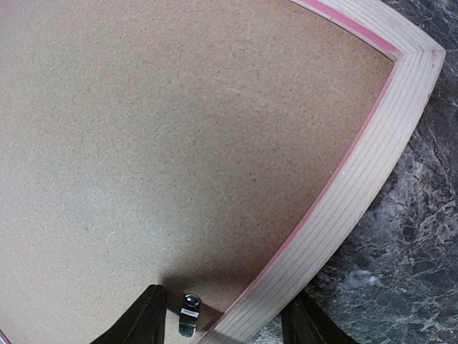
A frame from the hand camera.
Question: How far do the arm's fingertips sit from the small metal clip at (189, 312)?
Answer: 1.7 cm

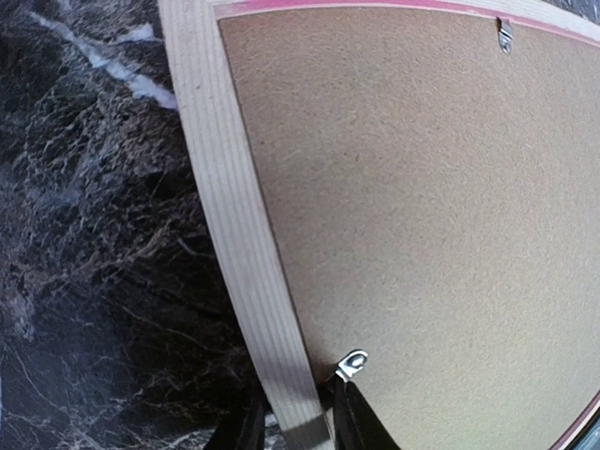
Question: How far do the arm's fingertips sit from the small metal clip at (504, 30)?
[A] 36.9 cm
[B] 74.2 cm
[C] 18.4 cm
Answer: C

